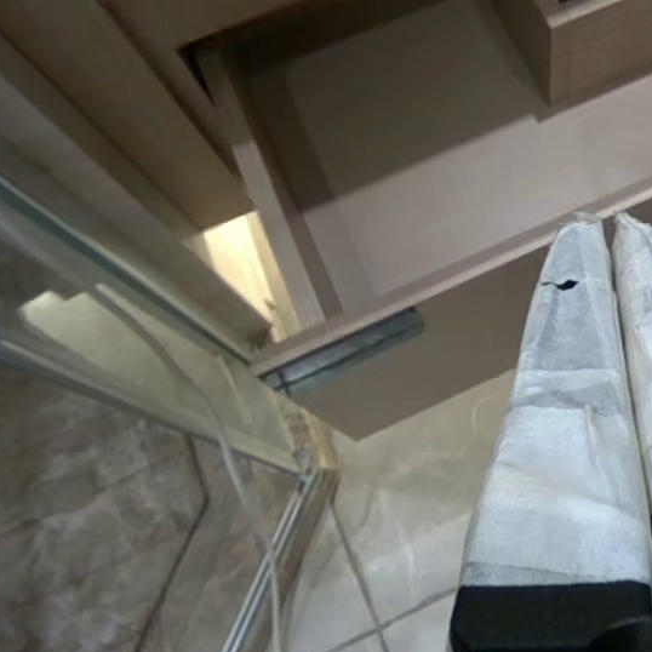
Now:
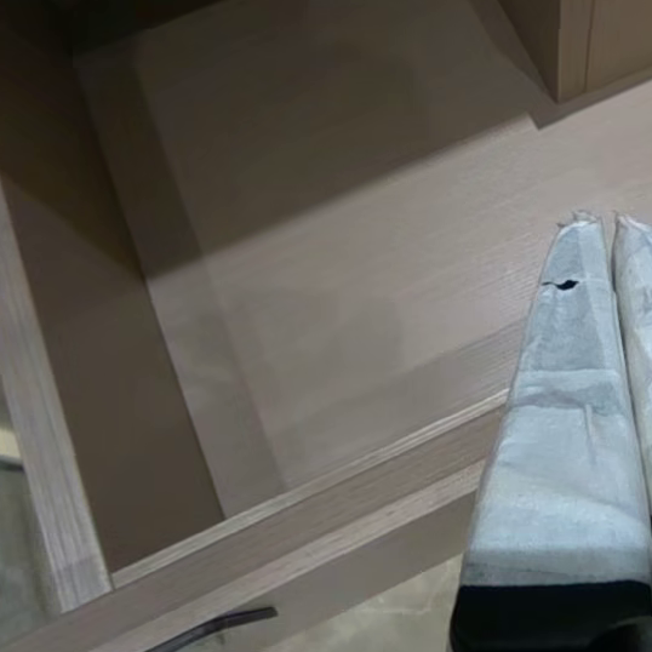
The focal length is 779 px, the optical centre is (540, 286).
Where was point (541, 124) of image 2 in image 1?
[539, 119]
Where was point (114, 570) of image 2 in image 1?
[332, 334]
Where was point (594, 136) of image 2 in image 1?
[572, 127]
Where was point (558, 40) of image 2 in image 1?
[550, 70]
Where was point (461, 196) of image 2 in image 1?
[491, 163]
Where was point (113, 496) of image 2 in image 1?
[323, 305]
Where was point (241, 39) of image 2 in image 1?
[351, 66]
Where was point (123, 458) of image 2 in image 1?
[320, 292]
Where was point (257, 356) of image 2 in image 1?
[371, 256]
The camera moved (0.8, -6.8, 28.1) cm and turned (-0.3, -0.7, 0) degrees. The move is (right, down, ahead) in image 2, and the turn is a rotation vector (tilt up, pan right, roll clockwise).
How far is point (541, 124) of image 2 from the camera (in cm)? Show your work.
Match in image 1: (539, 119)
Lens distortion: small
Without the rotation = (539, 119) rotated by (0.3, 0.7, 0) degrees = (549, 115)
Disparity in y = 115 - 124 = -9 px, too small to triangulate
Depth by eye: about 45.5 cm
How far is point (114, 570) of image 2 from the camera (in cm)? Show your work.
Match in image 1: (332, 334)
Lens distortion: small
Without the rotation = (332, 334) rotated by (0.3, 0.7, 0) degrees = (342, 330)
Disparity in y = 330 - 570 = -240 px
Pixels from centre = 330 - 286 = 44 px
Depth = (focal length * move down - pixels from centre * move ahead) / disparity = (779 * (-6.8) - 44 * 28.1) / (-240) = (-5297.2 - 1236.4) / (-240) = -6533.6 / (-240) = 27.2 cm
